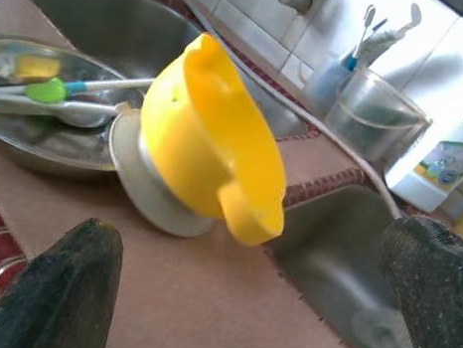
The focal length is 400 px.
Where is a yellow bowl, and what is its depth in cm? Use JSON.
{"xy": [208, 137], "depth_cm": 19.4}
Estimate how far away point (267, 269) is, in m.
0.271
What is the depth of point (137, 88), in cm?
31.2
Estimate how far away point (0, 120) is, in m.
0.237
